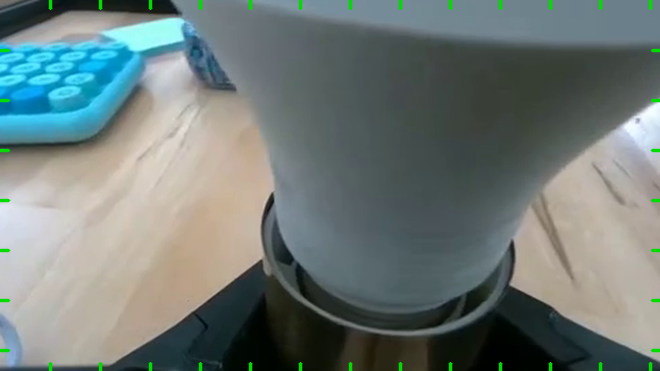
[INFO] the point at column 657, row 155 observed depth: 0.231 m
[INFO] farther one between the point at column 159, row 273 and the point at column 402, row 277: the point at column 159, row 273
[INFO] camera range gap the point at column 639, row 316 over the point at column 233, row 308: 0.072 m
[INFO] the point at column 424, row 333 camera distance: 0.065 m
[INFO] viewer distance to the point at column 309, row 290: 0.070 m
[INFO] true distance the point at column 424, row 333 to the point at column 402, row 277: 0.010 m
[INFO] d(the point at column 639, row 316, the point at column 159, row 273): 0.168 m
